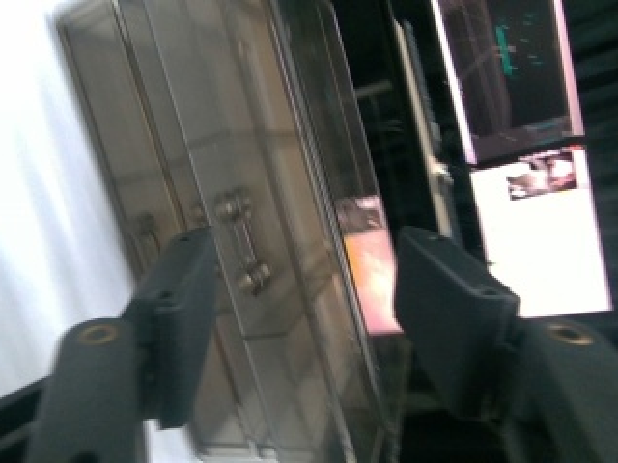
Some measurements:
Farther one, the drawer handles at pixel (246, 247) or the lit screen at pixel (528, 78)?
the lit screen
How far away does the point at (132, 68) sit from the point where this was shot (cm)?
18 cm
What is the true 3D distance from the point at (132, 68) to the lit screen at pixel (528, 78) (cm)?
152 cm
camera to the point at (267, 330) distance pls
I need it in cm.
18 cm
